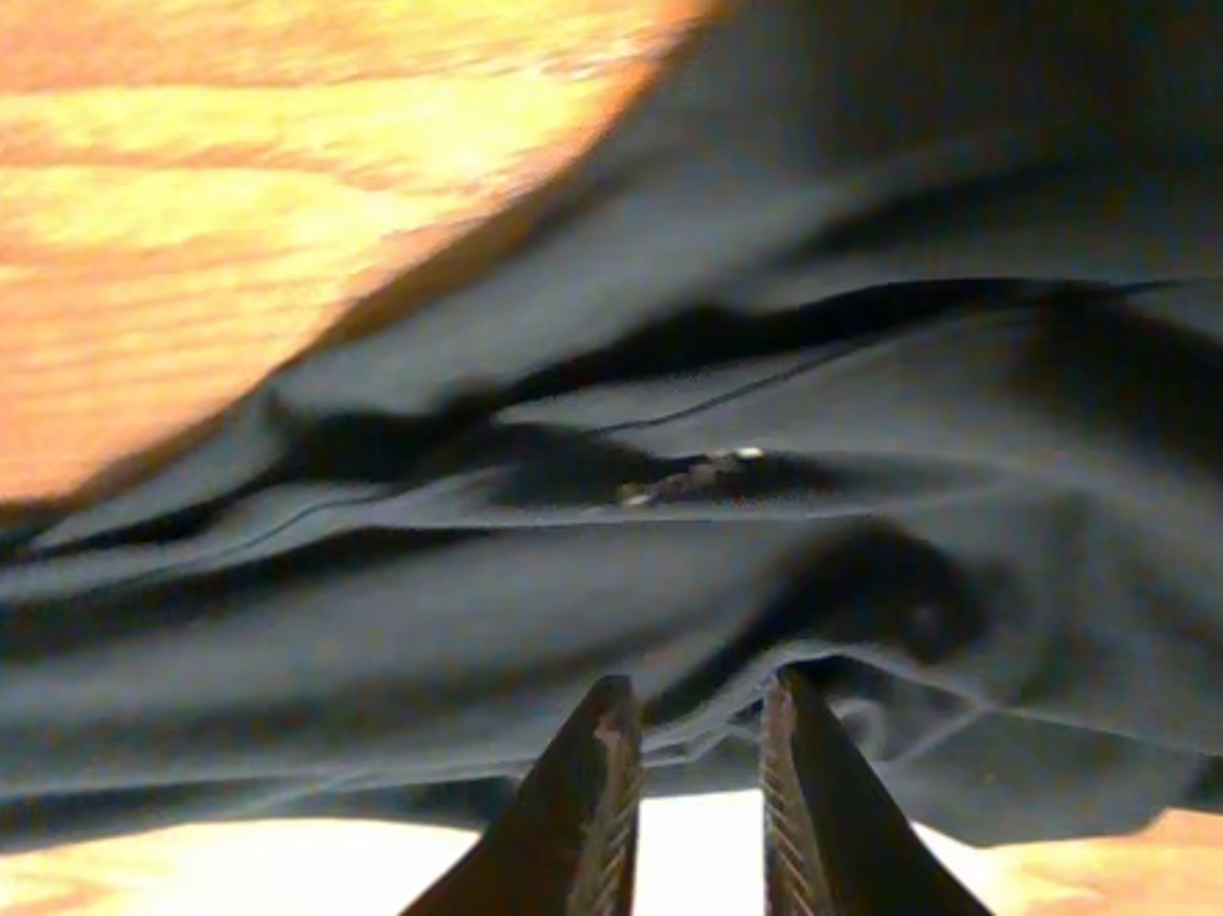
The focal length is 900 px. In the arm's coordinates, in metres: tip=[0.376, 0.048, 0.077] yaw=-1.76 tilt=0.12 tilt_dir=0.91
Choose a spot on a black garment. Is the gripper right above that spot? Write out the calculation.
Black garment: pixel (1003, 380)
Going straight down, the gripper lands at: (751, 443)
Error right in the image ≈ 0.044 m
Error up in the image ≈ 0.017 m
Image right, in the arm's axes = (cos(yaw), sin(yaw)) = (cos(-1.76), sin(-1.76)) = (-0.188, -0.982)
Image up, in the arm's axes = (-sin(yaw), cos(yaw)) = (0.982, -0.188)
Move = error right * image right + error up * image up = 0.044 * (-0.188, -0.982) + 0.017 * (0.982, -0.188) = (0.008, -0.046) m
New position = tip + move = (0.376, 0.048) + (0.008, -0.046) = (0.384, 0.002) m
Length of the move = sqrt(0.008^2 + (-0.046)^2) = 0.047 m
Lined up (within 0.02 m)? 0.047 >= 0.02, so no
